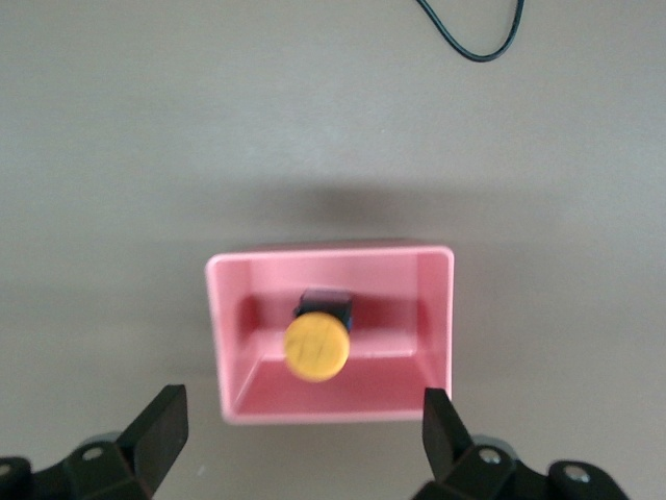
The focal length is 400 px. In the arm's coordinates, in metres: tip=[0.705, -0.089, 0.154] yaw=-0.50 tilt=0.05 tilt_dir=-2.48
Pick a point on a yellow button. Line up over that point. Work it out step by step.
Yellow button: at (317, 338)
Spot straight below the gripper: (317, 336)
Offset right in the image ≈ -0.001 m
Offset up in the image ≈ 0.000 m
Image right, in the arm's axes = (cos(yaw), sin(yaw)) = (cos(-0.50), sin(-0.50)) = (0.878, -0.479)
Image up, in the arm's axes = (-sin(yaw), cos(yaw)) = (0.479, 0.878)
Move = offset right * image right + offset up * image up = -0.001 * (0.878, -0.479) + 0.000 * (0.479, 0.878) = (-0.001, 0.000) m
Target = tip + move = (0.705, -0.089) + (-0.001, 0.000) = (0.704, -0.089) m
Length of the move = sqrt((-0.001)^2 + 0.000^2) = 0.001 m
Lined up already (within 0.02 m)? 0.001 < 0.02, so yes
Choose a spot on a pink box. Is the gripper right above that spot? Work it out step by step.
Pink box: at (401, 285)
Spot straight below the gripper: (317, 336)
Offset right in the image ≈ 0.059 m
Offset up in the image ≈ 0.008 m
Image right, in the arm's axes = (cos(yaw), sin(yaw)) = (cos(-0.50), sin(-0.50)) = (0.878, -0.479)
Image up, in the arm's axes = (-sin(yaw), cos(yaw)) = (0.479, 0.878)
Move = offset right * image right + offset up * image up = 0.059 * (0.878, -0.479) + 0.008 * (0.479, 0.878) = (0.056, -0.021) m
Target = tip + move = (0.705, -0.089) + (0.056, -0.021) = (0.761, -0.110) m
Length of the move = sqrt(0.056^2 + (-0.021)^2) = 0.060 m
Lined up (within 0.02 m)? 0.060 >= 0.02, so no
